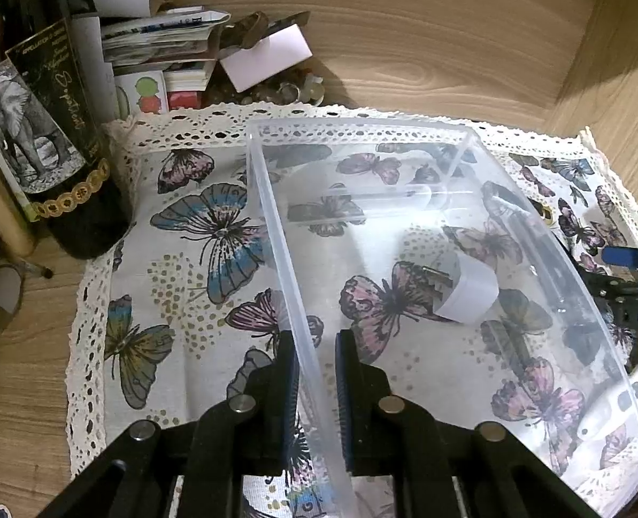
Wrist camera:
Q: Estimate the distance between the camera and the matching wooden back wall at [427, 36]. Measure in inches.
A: About 11.9in.
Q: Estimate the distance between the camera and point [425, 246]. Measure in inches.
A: About 9.2in.
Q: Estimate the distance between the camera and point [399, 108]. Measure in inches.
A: About 14.9in.
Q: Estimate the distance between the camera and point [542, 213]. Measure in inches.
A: About 10.7in.
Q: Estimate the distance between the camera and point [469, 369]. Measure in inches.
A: About 7.1in.
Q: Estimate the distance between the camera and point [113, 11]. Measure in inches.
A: About 5.6in.
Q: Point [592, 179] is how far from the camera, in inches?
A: About 13.7in.
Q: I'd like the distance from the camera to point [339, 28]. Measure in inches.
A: About 11.1in.
